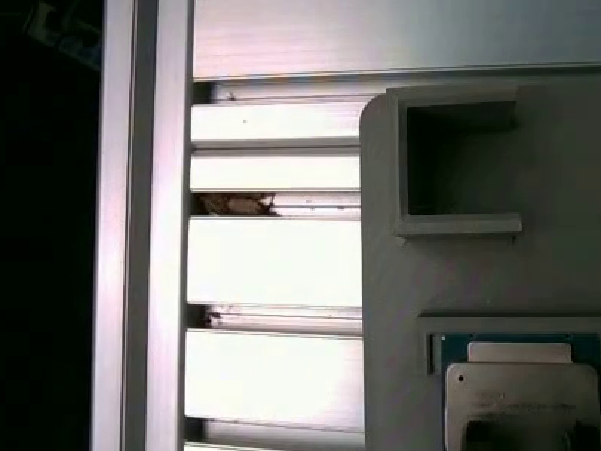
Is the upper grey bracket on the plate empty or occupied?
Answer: Empty
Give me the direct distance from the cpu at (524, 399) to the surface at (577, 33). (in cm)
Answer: 11.0 cm
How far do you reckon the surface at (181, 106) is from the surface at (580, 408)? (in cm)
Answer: 16.0 cm
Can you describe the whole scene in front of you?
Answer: A grey plate with raised holders lies over a surface of pale, slatted metal profiles. A computer processor with a metal lid and a blue-green edge sits in the lower holder, partly cut off by the bottom of the view. Brown debris is caught in one of the grooves, and the area on the left is dark.
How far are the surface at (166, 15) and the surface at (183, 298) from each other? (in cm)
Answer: 10.1 cm
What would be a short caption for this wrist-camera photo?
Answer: Processor in a grey fixture on metal slats
